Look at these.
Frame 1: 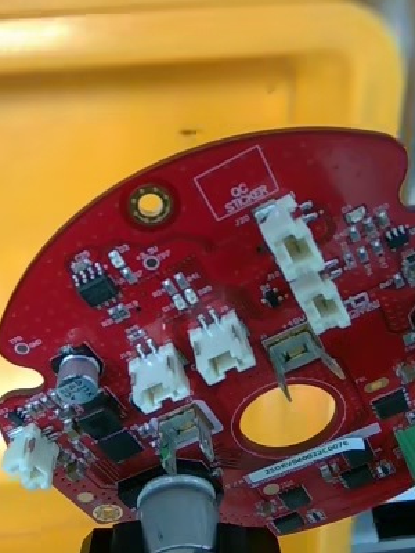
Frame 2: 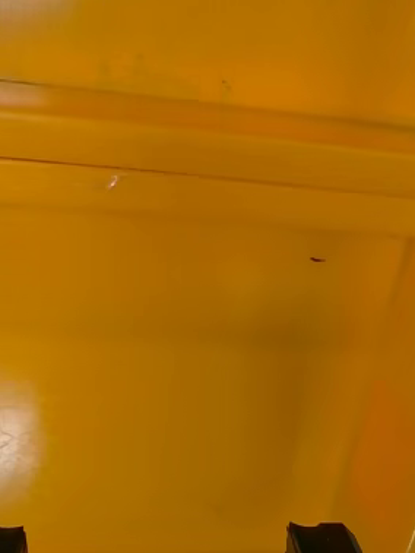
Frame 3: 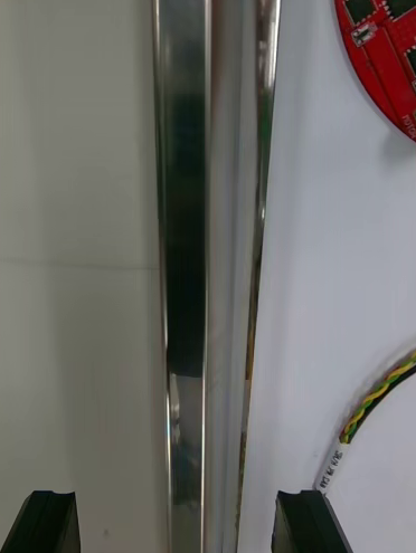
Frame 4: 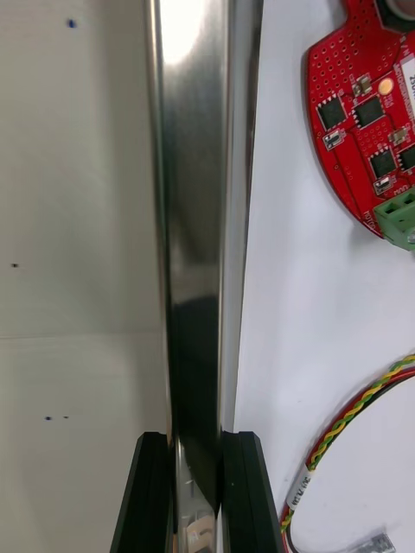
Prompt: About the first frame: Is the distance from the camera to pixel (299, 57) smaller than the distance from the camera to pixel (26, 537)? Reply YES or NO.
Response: YES

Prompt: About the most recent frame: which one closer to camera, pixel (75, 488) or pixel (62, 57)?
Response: pixel (62, 57)

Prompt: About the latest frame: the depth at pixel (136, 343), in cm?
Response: 11.6

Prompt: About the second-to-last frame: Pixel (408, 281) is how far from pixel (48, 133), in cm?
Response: 11.1

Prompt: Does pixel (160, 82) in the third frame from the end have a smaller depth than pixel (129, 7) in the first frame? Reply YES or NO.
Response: NO

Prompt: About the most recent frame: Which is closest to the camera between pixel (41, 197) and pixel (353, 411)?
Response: pixel (41, 197)

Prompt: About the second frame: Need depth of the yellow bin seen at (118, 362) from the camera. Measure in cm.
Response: 29.2

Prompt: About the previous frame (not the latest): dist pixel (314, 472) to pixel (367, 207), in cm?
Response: 9.4

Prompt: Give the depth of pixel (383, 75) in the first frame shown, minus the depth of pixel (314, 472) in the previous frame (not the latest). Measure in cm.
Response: 2.6

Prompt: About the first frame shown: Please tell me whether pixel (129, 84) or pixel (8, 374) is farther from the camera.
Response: pixel (8, 374)

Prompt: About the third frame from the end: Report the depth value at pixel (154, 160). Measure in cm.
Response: 19.3

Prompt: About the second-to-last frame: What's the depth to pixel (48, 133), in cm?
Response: 12.4

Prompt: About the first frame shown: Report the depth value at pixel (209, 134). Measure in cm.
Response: 24.7

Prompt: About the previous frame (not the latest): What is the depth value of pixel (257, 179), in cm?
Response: 12.1

